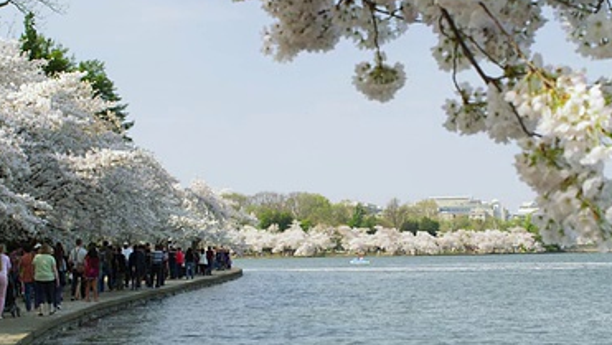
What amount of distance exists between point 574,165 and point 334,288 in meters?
58.2

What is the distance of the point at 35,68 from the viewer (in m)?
42.0

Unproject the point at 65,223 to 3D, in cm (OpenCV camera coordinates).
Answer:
(-757, 161, 3587)

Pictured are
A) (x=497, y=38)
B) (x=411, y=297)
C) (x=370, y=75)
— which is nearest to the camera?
(x=497, y=38)

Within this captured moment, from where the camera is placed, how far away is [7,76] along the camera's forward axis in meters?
38.5

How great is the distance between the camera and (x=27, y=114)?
3170cm

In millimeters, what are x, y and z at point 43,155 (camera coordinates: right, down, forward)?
(-8162, -512, 35544)

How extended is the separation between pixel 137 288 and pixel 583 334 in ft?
68.5

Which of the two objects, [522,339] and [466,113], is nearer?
[466,113]

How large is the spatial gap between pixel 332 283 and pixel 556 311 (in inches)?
1270

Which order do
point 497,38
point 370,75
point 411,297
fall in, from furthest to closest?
1. point 411,297
2. point 370,75
3. point 497,38

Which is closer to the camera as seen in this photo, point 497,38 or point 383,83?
point 497,38

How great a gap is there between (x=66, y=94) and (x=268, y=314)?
36.2ft

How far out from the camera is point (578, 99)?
345cm

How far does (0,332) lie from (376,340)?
8730mm

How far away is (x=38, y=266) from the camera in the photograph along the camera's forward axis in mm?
24851

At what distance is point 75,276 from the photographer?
1379 inches

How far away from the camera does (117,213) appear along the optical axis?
3860 centimetres

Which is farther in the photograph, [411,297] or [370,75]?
[411,297]

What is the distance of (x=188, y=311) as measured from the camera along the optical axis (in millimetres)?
35514

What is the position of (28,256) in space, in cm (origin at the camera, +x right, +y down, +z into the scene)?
(-654, 199, 2691)

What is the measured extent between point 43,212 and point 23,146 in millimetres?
2226

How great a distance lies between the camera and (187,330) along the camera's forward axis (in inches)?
1072
